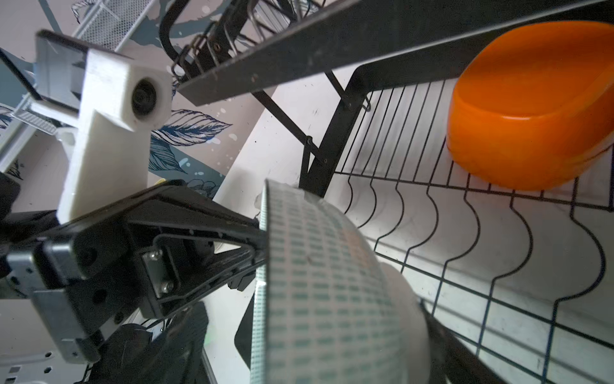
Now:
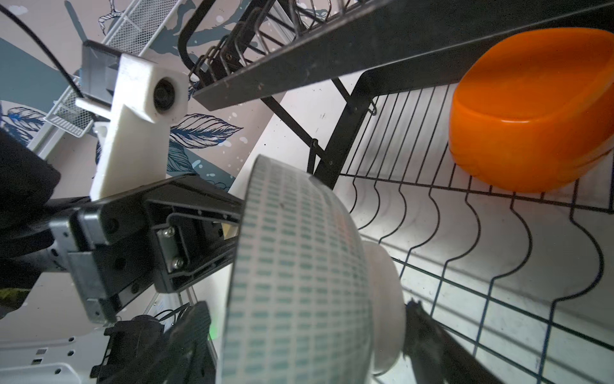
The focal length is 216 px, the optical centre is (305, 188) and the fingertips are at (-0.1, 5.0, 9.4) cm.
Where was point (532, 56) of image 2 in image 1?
[535, 50]
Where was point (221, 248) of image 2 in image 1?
[214, 265]
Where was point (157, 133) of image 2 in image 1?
[136, 142]
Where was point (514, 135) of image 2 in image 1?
[515, 132]
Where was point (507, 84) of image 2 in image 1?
[510, 79]
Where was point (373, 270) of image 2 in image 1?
[392, 289]
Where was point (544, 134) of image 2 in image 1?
[546, 131]
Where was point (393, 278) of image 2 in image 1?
[408, 292]
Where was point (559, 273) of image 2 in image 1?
[560, 273]
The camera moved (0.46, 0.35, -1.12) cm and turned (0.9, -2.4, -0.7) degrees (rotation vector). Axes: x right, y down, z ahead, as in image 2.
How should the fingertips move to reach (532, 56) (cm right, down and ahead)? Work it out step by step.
In image 1: (535, 50)
Lens distortion: small
Without the rotation = (535, 50) rotated by (-0.9, 2.4, 0.7) degrees = (554, 51)
Shift in x = 554 − 532 = 22 px
Pixels from centre = 554 − 305 = 249 px
Depth = (focal length × move right − pixels from centre × move ahead) ÷ shift = (216 × 0.46 − 249 × (-1.12)) ÷ 22 = (99.36 − (-278.88)) ÷ 22 = 378.24 ÷ 22 = 17.2 cm
Right of the camera ≈ 18.1 cm
Down from the camera ≈ -9.9 cm
Offset = (right, down, depth) − fingertips = (18.1, -9.9, 17.2) − (-0.1, 5.0, 9.4) = (18.2, -14.9, 7.8) cm
Between the fingers? no
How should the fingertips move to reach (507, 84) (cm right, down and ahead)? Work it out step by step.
In image 1: (510, 79)
Lens distortion: small
Without the rotation = (510, 79) rotated by (-0.9, 2.4, 0.7) degrees = (528, 81)
Shift in x = 528 − 507 = 21 px
Pixels from centre = 528 − 305 = 223 px
Depth = (focal length × move right − pixels from centre × move ahead) ÷ shift = (216 × 0.46 − 223 × (-1.12)) ÷ 21 = (99.36 − (-249.76)) ÷ 21 = 349.12 ÷ 21 = 16.6 cm
Right of the camera ≈ 15.5 cm
Down from the camera ≈ -7.5 cm
Offset = (right, down, depth) − fingertips = (15.5, -7.5, 16.6) − (-0.1, 5.0, 9.4) = (15.6, -12.5, 7.2) cm
Between the fingers? no
